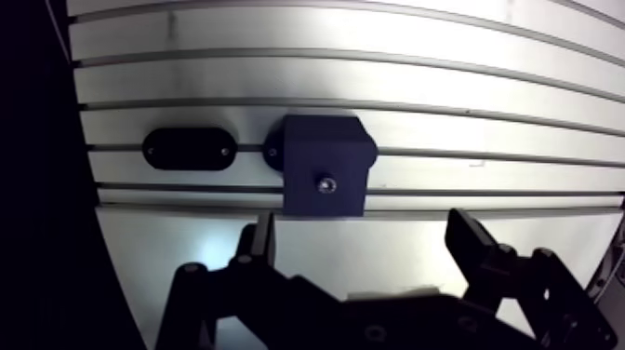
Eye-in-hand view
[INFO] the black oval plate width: 43mm.
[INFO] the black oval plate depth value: 358mm.
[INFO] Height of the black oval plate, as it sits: 19mm.
